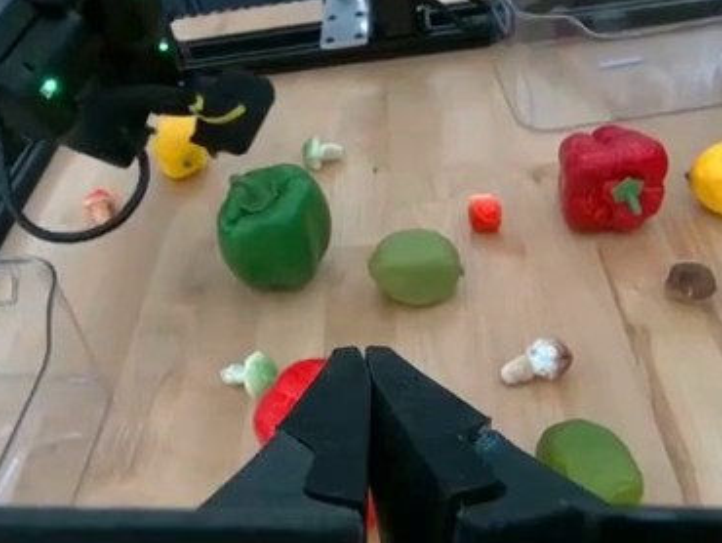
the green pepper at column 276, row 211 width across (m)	0.077
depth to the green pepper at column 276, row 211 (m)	0.415
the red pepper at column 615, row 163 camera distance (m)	0.415
